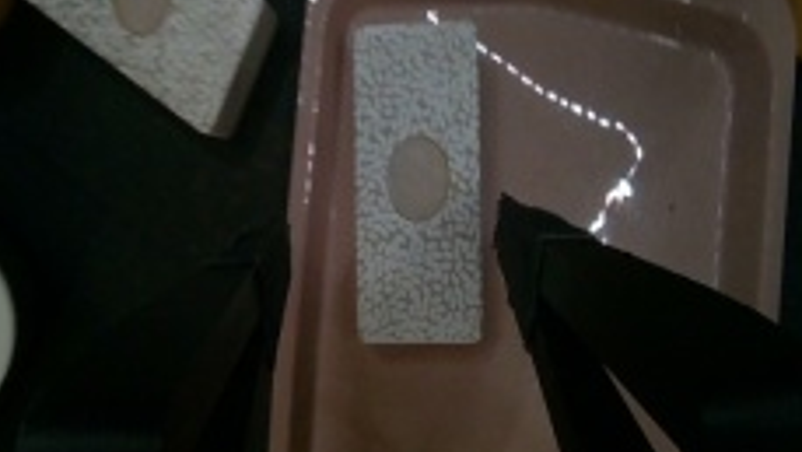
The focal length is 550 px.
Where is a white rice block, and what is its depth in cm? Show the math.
Position in the image: (415, 183)
Endpoints: (359, 184), (478, 181)
Size in the image = sqrt((478 - 359)^2 + (184 - 181)^2) = 119 px
True size: about 3.4 cm
Depth = focal length * true size / size in the image = 550 * 3.4 / 119 = 15.7 cm
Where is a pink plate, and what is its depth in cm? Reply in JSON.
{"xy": [667, 176], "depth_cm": 17.1}
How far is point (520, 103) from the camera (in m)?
0.175
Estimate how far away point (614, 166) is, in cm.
17.3
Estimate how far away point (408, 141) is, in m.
0.159
